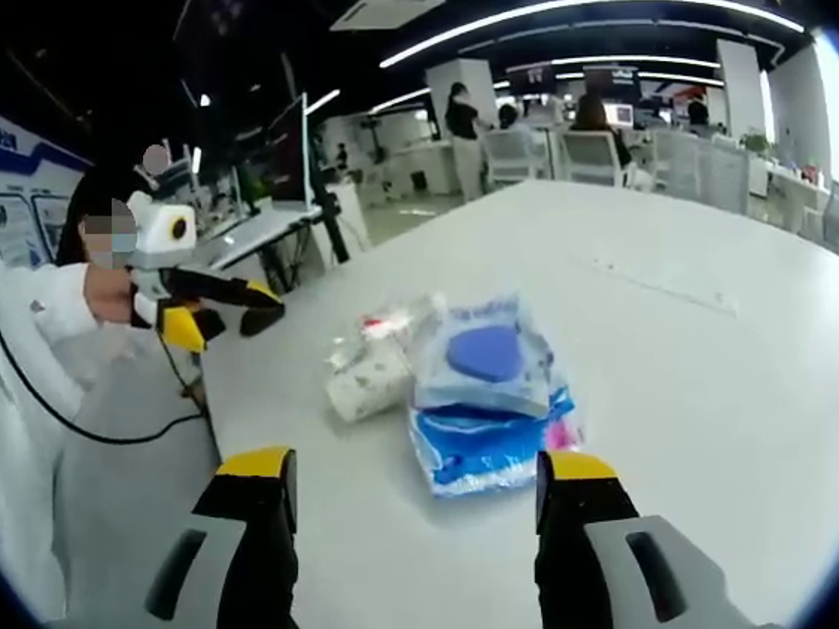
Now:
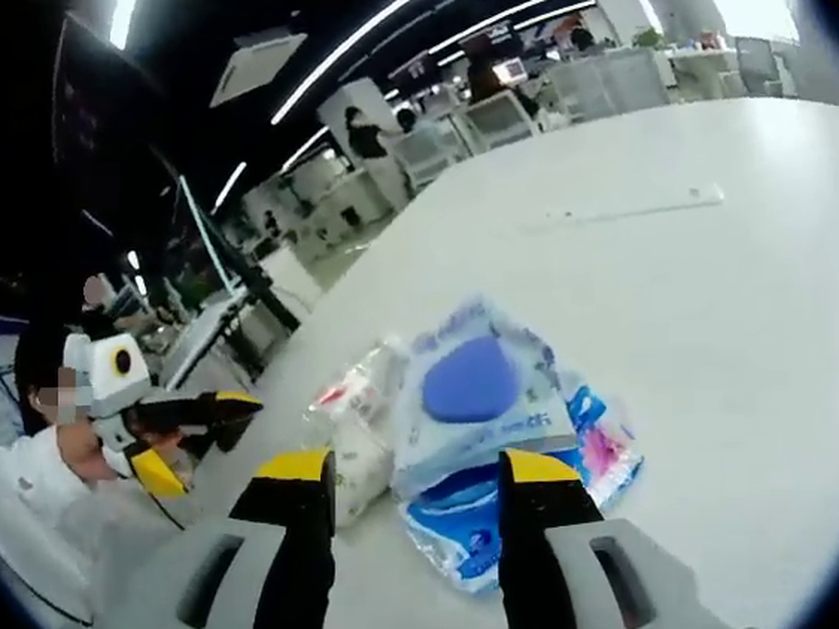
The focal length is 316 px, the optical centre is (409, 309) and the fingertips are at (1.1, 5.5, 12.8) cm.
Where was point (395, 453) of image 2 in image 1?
[416, 378]
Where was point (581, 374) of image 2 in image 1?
[566, 380]
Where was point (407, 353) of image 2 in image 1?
[444, 316]
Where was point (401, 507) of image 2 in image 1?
[412, 413]
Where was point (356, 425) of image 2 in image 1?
[393, 348]
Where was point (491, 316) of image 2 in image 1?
[519, 316]
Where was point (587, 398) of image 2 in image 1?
[564, 395]
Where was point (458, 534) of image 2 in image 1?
[440, 449]
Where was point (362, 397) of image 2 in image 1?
[398, 333]
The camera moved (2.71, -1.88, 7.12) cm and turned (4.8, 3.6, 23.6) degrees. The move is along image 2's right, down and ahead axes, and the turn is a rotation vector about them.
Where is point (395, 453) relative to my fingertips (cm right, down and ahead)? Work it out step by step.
Match in image 1: (416, 378)
Lens distortion: too large to triangulate
Estimated depth ≈ 19.3 cm
Right of the camera ≈ -0.9 cm
Down from the camera ≈ 9.5 cm
From the fingertips = (right, down, depth) − fingertips = (-0.9, 9.5, 19.3) − (1.1, 5.5, 12.8) = (-2.0, 4.0, 6.5) cm
Between the fingers? no
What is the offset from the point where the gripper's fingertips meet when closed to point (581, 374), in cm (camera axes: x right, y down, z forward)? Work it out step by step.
Match in image 1: (566, 380)
Lens distortion: too large to triangulate
Estimated depth ≈ 21.5 cm
Right of the camera ≈ 13.4 cm
Down from the camera ≈ 5.1 cm
From the fingertips = (right, down, depth) − fingertips = (13.4, 5.1, 21.5) − (1.1, 5.5, 12.8) = (12.3, -0.4, 8.7) cm
Between the fingers? no
